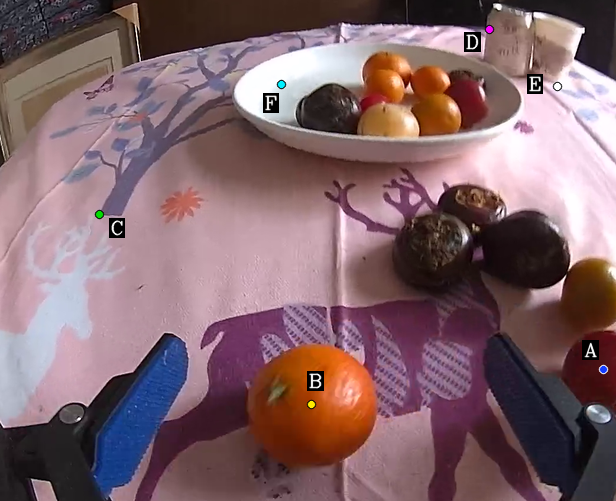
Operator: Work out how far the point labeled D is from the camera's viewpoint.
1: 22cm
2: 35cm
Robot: 2
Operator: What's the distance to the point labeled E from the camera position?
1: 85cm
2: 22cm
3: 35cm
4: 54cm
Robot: 3
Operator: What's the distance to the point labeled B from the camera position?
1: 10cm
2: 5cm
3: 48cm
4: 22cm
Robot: 1
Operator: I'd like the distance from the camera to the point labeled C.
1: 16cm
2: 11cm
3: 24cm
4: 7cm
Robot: 3
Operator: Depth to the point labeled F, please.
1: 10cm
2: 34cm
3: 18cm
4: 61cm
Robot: 2
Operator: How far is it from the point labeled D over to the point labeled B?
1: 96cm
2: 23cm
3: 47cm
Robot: 3
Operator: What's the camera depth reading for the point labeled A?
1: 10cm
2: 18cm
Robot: 1
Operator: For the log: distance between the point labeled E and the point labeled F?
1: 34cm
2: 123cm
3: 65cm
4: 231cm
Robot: 1
